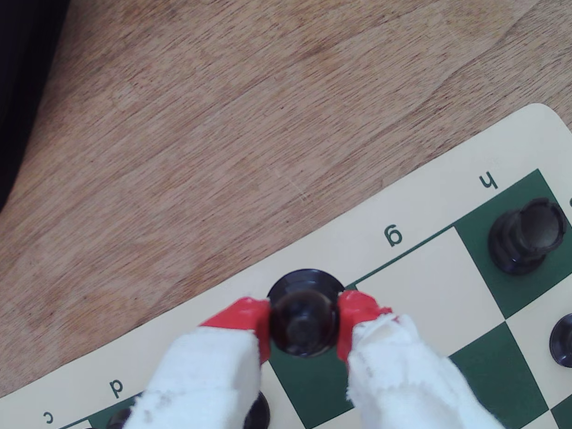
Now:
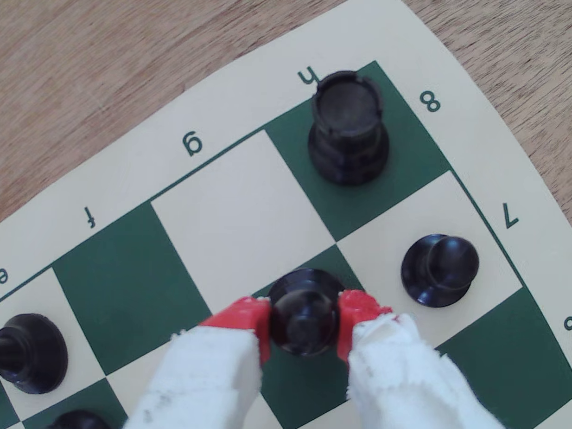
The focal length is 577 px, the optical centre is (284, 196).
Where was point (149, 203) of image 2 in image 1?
[354, 286]
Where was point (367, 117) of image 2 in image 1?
[554, 237]
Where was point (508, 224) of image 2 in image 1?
out of view
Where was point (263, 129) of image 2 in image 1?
[453, 226]
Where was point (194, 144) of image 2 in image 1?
[395, 236]
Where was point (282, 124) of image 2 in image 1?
[468, 223]
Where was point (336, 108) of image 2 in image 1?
[533, 229]
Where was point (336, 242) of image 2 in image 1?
[505, 319]
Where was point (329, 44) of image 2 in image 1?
[502, 152]
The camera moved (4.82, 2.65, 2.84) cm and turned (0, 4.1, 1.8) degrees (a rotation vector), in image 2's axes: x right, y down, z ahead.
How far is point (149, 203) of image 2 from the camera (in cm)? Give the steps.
In image 1: (354, 286)
Lens distortion: small
Without the rotation = (354, 286) rotated by (0, -4.1, -1.8) degrees = (315, 284)
Disparity in x = 315 - 149 = 166 px
Pixels from centre = 315 - 284 = 31 px
Depth = (focal length * move right - pixels from centre * move ahead) / disparity = (577 * 4.82 - 31 * 2.84) / 166 = (2781.14 - 88.04) / 166 = 2693.1 / 166 = 16.2 cm
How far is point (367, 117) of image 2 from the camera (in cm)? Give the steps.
In image 1: (554, 237)
Lens distortion: too large to triangulate
Depth: about 12.2 cm
